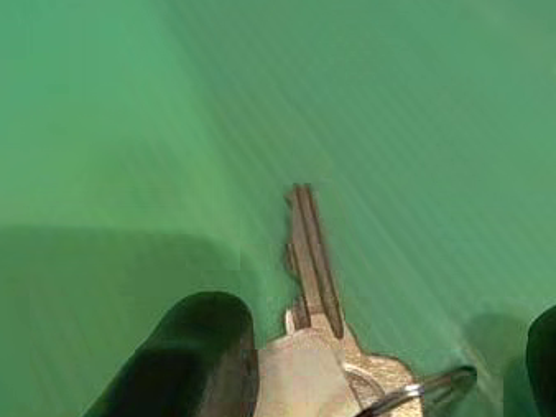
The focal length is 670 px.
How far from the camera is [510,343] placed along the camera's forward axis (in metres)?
0.114

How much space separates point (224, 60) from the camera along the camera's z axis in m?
0.143

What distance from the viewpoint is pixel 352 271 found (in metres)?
0.121

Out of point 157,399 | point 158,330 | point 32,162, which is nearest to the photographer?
point 157,399

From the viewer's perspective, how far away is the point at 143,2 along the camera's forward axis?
0.491 ft

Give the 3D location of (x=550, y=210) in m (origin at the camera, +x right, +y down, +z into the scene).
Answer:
(0.055, 0.000, 0.129)

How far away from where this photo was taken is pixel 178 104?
5.43 inches

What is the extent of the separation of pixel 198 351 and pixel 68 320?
1.52 inches

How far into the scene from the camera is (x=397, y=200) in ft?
0.424

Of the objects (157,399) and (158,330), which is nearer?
(157,399)

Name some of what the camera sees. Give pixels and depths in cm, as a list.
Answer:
- silver key [321,312]: 11.4 cm

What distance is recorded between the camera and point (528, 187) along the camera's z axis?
0.132 m

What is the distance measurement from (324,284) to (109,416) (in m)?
0.054

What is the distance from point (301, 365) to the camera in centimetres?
10.6

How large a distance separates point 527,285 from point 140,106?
8.3 cm

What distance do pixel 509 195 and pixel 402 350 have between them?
41 mm

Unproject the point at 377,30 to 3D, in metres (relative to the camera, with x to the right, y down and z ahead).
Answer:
(0.022, -0.039, 0.150)
